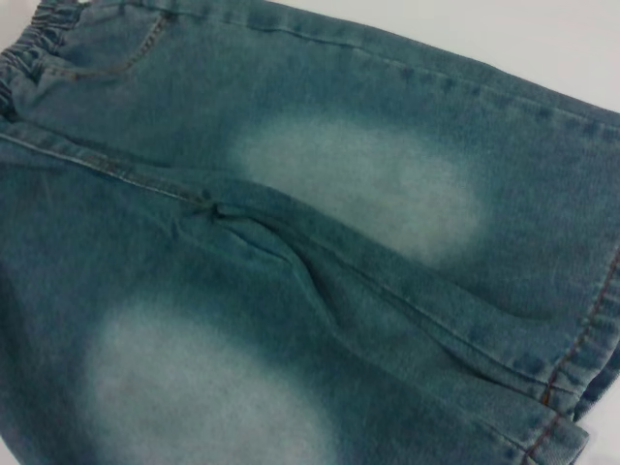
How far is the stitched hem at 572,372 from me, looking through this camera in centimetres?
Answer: Approximately 29.0 centimeters.
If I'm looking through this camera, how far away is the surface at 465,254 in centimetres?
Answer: Approximately 33.1 centimeters.
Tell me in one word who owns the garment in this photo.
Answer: Unknown
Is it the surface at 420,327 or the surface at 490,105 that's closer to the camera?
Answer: The surface at 420,327.
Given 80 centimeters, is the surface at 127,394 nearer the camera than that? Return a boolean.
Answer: True
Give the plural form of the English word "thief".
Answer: The plural is "thieves".
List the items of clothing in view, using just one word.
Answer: Pants
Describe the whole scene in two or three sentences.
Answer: A pair of blue denim pants with a gathered elastic waistband lies on a plain white surface. Each leg has a large faded patch, and stitching runs along the seams and hems. The fabric is slightly wrinkled between the legs.
